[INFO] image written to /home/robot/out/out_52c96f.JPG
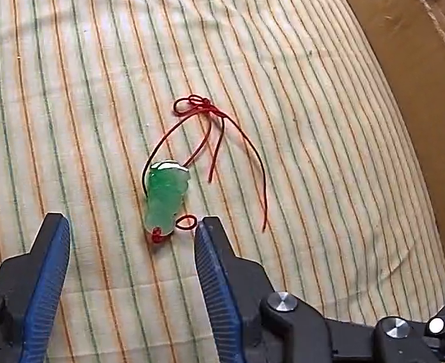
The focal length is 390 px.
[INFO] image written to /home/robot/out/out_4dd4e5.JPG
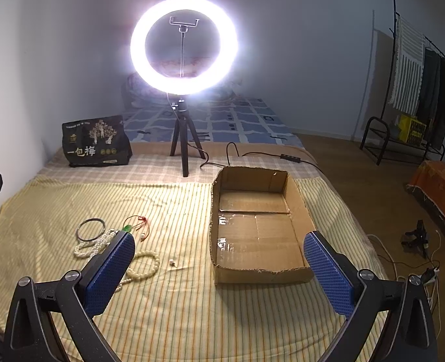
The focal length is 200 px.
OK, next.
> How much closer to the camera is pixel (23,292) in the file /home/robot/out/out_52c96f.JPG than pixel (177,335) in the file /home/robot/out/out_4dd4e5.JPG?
135 mm
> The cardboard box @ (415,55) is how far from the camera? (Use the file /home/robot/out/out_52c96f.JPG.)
221 mm
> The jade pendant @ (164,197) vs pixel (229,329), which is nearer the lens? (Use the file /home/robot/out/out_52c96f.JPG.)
pixel (229,329)
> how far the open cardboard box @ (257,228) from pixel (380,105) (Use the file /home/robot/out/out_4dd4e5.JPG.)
2282 mm
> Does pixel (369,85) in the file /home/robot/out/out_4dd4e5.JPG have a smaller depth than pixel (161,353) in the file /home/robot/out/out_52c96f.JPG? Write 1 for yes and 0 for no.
0
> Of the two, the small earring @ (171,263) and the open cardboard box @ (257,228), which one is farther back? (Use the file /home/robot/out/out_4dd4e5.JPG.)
the open cardboard box
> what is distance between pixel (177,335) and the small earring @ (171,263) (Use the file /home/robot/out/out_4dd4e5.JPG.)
125 mm
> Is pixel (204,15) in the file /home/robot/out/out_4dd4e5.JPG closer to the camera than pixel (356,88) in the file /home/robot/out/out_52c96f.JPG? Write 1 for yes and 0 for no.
0
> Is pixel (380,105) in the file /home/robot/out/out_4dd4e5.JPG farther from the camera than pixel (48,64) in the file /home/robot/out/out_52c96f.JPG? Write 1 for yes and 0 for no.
1
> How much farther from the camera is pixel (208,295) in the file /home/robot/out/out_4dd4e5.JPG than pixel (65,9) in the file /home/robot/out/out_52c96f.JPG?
108 mm
